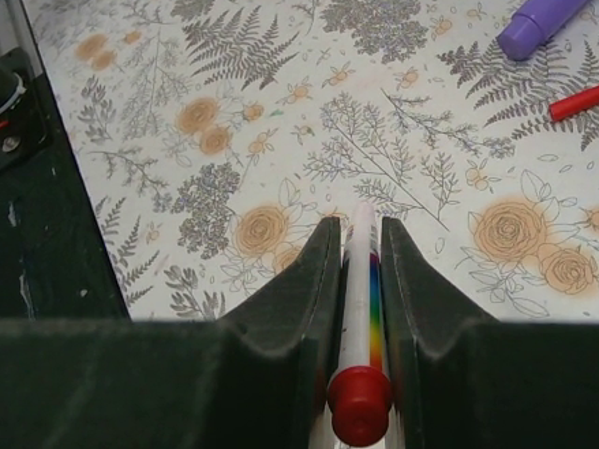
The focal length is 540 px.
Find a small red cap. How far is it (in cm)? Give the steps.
Location: (360, 392)
Opposite edges: (359, 366), (359, 446)
Span in the image = 446 - 366 = 80 px
Physical span ≈ 1.2 cm
Distance = focal length * physical span / span in the image = 540 * 1.2 / 80 = 8.1 cm
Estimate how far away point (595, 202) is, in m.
0.319
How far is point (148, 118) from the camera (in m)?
0.487
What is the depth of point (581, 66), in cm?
37.8
